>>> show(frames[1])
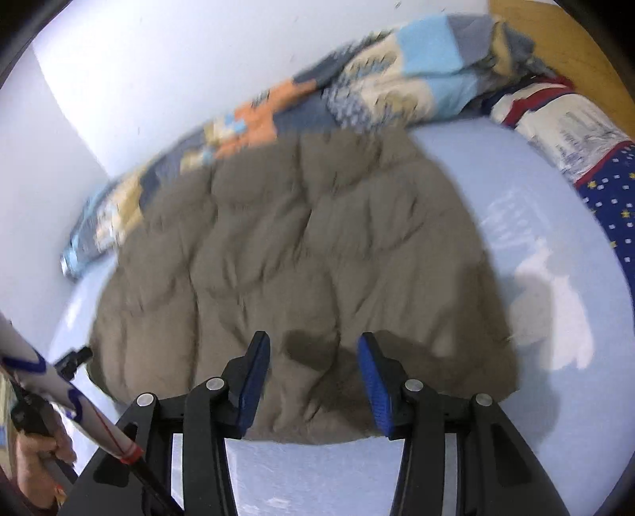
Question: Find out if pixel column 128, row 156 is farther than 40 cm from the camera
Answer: Yes

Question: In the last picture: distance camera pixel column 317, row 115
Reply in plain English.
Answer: Approximately 37.3 cm.

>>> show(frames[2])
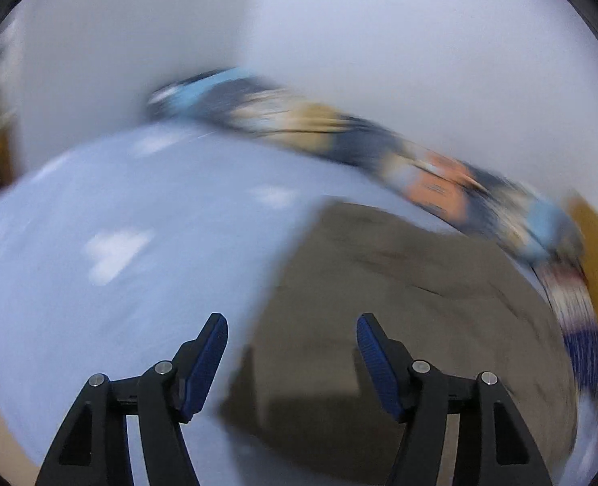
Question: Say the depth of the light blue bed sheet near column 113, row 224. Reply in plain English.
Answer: It's 26.8 cm away.

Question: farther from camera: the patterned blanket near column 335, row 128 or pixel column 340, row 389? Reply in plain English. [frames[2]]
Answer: The patterned blanket near column 335, row 128, it's more distant.

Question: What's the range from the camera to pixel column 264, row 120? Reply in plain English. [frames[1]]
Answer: Roughly 42.3 cm.

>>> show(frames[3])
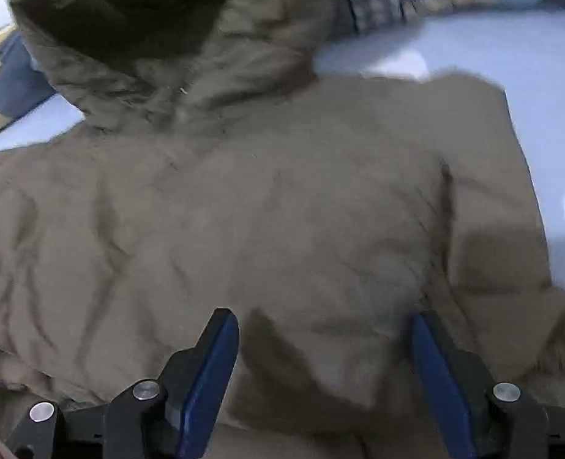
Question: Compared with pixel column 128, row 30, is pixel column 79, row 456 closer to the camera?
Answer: Yes

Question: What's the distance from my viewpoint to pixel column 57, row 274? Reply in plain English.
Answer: Looks like 15.9 cm.

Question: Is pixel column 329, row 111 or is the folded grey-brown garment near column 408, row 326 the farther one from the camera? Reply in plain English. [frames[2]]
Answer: Pixel column 329, row 111, by depth.

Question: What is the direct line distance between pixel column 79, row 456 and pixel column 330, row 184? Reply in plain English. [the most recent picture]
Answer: Straight line: 12.8 cm.

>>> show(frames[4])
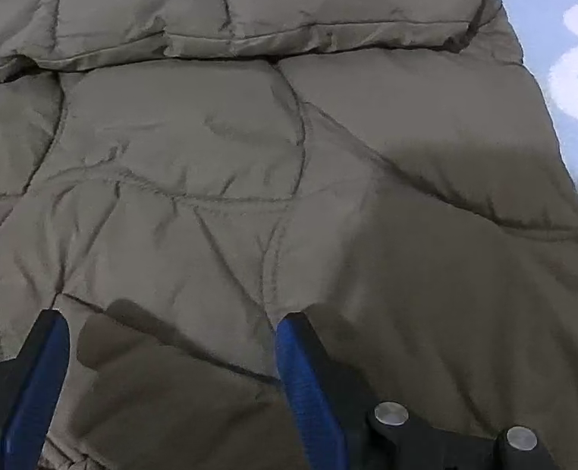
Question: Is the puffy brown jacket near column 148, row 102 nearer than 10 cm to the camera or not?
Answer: No

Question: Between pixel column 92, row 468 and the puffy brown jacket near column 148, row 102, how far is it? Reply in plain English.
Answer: roughly 12.0 cm

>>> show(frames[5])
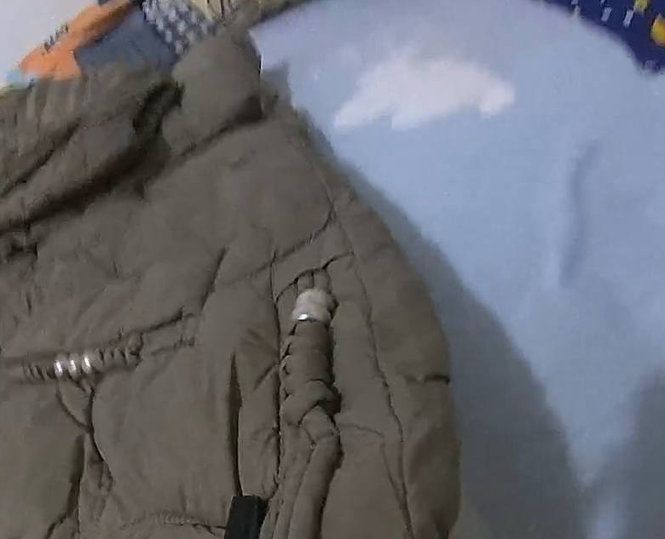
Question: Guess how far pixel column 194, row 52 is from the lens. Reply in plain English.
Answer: 42.3 cm or so.

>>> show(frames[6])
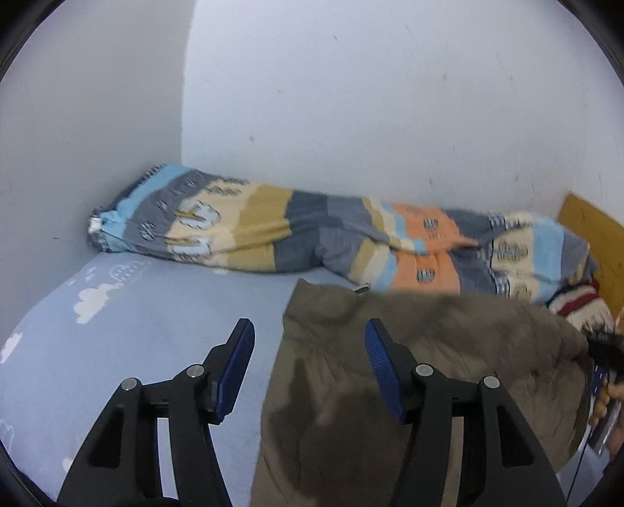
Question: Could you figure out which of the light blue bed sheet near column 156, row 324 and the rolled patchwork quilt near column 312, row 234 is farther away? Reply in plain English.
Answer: The rolled patchwork quilt is further away.

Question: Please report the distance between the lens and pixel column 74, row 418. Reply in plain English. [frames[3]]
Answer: It's about 7.1 cm away.

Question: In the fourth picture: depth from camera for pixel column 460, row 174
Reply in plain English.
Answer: About 14.4 cm from the camera.

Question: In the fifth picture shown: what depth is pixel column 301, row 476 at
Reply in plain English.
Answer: It's about 10.0 cm away.

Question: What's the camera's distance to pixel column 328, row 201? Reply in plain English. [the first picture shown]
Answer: Around 18.5 cm.

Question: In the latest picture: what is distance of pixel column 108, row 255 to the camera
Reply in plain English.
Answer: That's 49.1 cm.

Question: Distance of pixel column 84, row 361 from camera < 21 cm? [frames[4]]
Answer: Yes

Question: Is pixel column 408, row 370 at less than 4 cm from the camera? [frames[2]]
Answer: No

